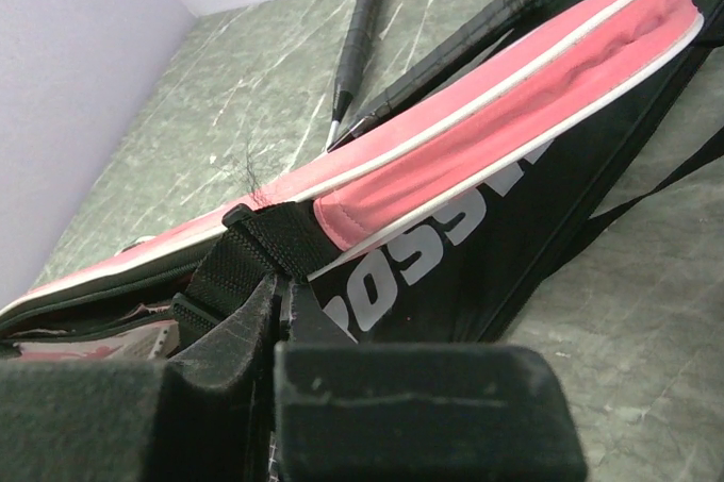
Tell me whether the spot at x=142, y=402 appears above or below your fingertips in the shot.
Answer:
below
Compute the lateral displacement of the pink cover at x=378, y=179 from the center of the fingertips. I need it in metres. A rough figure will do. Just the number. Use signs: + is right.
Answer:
0.03
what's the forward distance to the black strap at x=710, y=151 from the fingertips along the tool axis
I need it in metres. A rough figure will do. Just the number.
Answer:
0.11
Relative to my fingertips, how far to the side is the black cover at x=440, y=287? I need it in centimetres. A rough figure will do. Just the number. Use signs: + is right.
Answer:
9
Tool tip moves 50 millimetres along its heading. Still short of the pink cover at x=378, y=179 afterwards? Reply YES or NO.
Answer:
NO
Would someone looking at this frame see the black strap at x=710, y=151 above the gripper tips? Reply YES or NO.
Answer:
YES
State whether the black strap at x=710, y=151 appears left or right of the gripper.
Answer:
right
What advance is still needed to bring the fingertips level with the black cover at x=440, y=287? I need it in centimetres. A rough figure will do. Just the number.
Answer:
8
